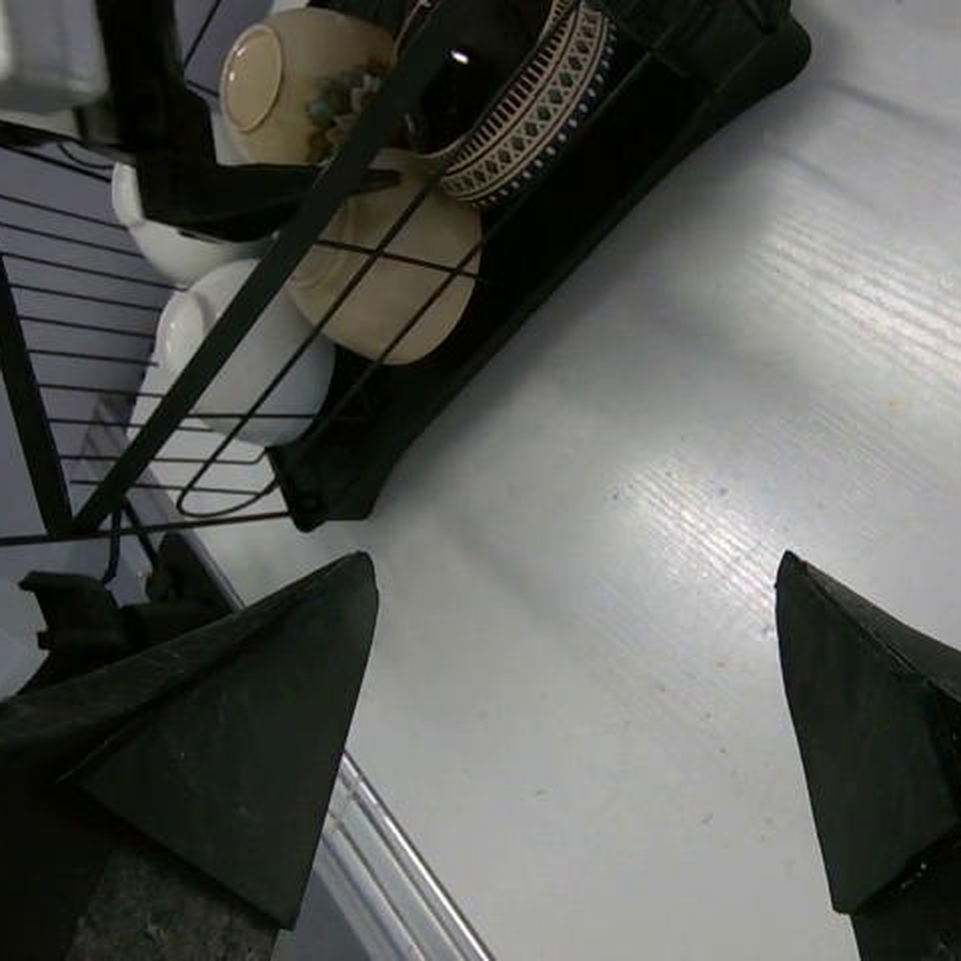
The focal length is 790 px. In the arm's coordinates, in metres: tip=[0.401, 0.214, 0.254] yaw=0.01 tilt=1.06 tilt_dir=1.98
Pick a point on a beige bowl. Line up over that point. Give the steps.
Beige bowl: at (307, 69)
Going straight down, the gripper lands at: (906, 542)
Gap right in the picture ≈ -0.273 m
Gap up in the picture ≈ 0.250 m
Picture right, in the arm's axes = (cos(yaw), sin(yaw)) = (cos(0.01), sin(0.01)) = (1.000, 0.010)
Picture up, in the arm's axes = (-sin(yaw), cos(yaw)) = (-0.010, 1.000)
Move = gap right × picture right + gap up × picture up = -0.273 × (1.000, 0.010) + 0.250 × (-0.010, 1.000) = (-0.276, 0.247) m
Goal = tip + move = (0.401, 0.214) + (-0.276, 0.247) = (0.125, 0.461) m
Distance to move = √((-0.276)² + 0.247²) = 0.370 m
Lined up already (within 0.02 m)? 0.370 ≥ 0.02, so no
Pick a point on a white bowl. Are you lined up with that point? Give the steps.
White bowl: at (195, 309)
Going straight down, the gripper lands at: (906, 542)
Gap right in the picture ≈ -0.358 m
Gap up in the picture ≈ 0.130 m
Picture right, in the arm's axes = (cos(yaw), sin(yaw)) = (cos(0.01), sin(0.01)) = (1.000, 0.010)
Picture up, in the arm's axes = (-sin(yaw), cos(yaw)) = (-0.010, 1.000)
Move = gap right × picture right + gap up × picture up = -0.358 × (1.000, 0.010) + 0.130 × (-0.010, 1.000) = (-0.359, 0.126) m
Goal = tip + move = (0.401, 0.214) + (-0.359, 0.126) = (0.042, 0.340) m
Distance to move = √((-0.359)² + 0.126²) = 0.380 m
Lined up (within 0.02 m)? 0.380 ≥ 0.02, so no
